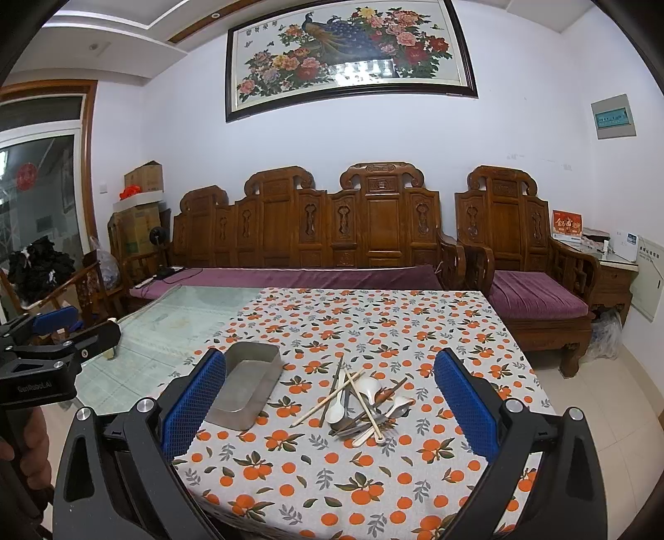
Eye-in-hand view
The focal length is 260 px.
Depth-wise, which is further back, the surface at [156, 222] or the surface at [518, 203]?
The surface at [156, 222]

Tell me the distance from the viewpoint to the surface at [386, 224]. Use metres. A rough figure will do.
1.5 m

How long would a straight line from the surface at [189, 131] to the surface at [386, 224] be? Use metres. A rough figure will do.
1.8 m

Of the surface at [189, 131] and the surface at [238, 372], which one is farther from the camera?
The surface at [189, 131]

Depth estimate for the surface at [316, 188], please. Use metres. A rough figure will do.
1.6 m

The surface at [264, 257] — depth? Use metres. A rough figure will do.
1.7 m

